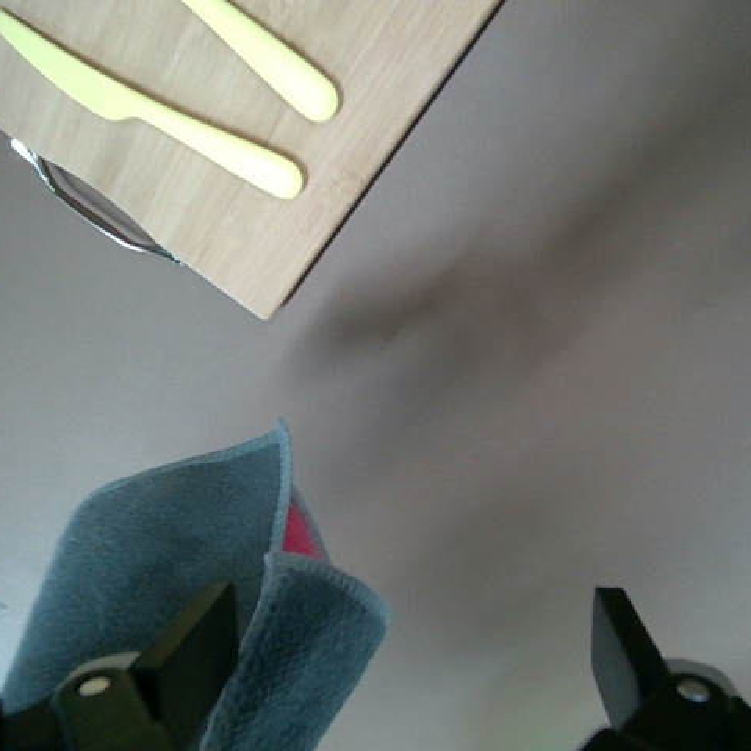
The fingertips would come level with the cloth at (168, 531) after a forward move of 2.7 cm.
Seen from the wrist camera, the cloth at (168, 531) is offset from the fingertips by 8.0 cm to the left.
